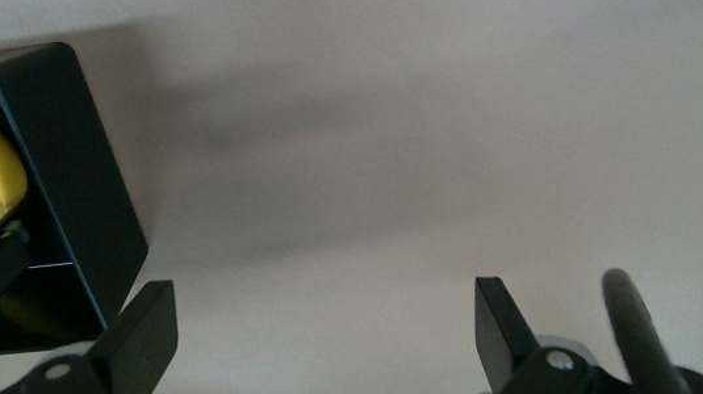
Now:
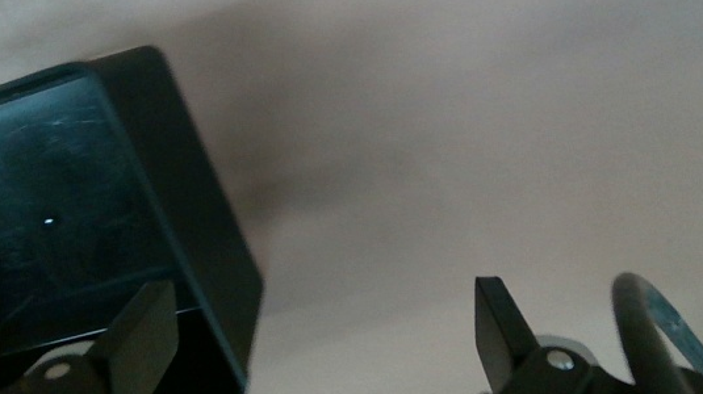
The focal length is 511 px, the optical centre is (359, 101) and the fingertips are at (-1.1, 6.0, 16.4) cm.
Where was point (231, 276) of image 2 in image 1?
[114, 242]
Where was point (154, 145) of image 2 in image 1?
[47, 135]
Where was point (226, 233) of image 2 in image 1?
[117, 208]
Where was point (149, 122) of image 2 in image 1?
[45, 115]
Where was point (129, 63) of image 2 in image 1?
[34, 62]
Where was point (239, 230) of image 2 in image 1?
[131, 203]
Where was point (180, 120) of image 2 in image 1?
[81, 109]
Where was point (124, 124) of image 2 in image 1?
[17, 121]
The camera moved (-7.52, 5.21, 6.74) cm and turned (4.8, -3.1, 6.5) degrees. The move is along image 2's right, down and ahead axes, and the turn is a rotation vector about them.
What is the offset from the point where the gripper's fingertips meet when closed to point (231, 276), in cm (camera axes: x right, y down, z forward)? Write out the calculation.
Same point in image 1: (114, 242)
Lens distortion: small
Without the rotation = (114, 242) rotated by (-4.8, 3.1, -6.5) degrees = (160, 311)
Disparity in x = 160 − 231 = -71 px
Pixels from centre = 160 − 359 = -199 px
Depth = (focal length × move right − pixels from centre × move ahead) / disparity = (511 × (-7.52) − (-199) × 6.74) / (-71) = (-3842.72 − (-1341.26)) / (-71) = -2501.46 / (-71) = 35.2 cm
Right of the camera = (x − centre x) × depth / focal length = (231 − 359) × 35.2 / 511 = -8.8 cm
Down from the camera = (y − centre y) × depth / focal length = (276 − 101) × 35.2 / 511 = 12.1 cm
Offset = (right, down, depth) − fingertips = (-8.8, 12.1, 35.2) − (-1.1, 6.0, 16.4) = (-7.7, 6.1, 18.8) cm
Between the fingers? no
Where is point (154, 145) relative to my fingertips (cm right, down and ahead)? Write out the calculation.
Same point in image 1: (47, 135)
Lens distortion: small
Without the rotation = (47, 135) rotated by (-4.8, 3.1, -6.5) degrees = (88, 210)
Disparity in x = 88 − 154 = -66 px
Pixels from centre = 88 − 359 = -271 px
Depth = (focal length × move right − pixels from centre × move ahead) / disparity = (511 × (-7.52) − (-271) × 6.74) / (-66) = (-3842.72 − (-1826.54)) / (-66) = -2016.18 / (-66) = 30.5 cm
Right of the camera = (x − centre x) × depth / focal length = (154 − 359) × 30.5 / 511 = -12.2 cm
Down from the camera = (y − centre y) × depth / focal length = (145 − 101) × 30.5 / 511 = 2.6 cm
Offset = (right, down, depth) − fingertips = (-12.2, 2.6, 30.5) − (-1.1, 6.0, 16.4) = (-11.1, -3.4, 14.1) cm
Between the fingers? no
